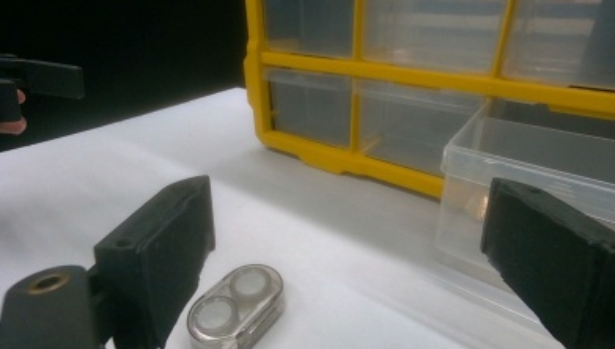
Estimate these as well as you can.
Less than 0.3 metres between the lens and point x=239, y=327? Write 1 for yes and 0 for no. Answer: 1
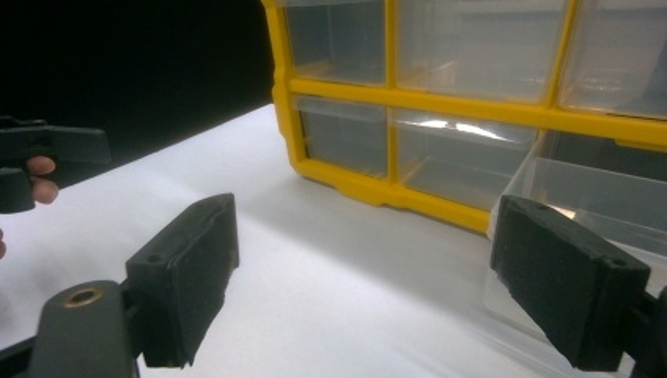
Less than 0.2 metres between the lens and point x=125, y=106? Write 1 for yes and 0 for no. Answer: 0
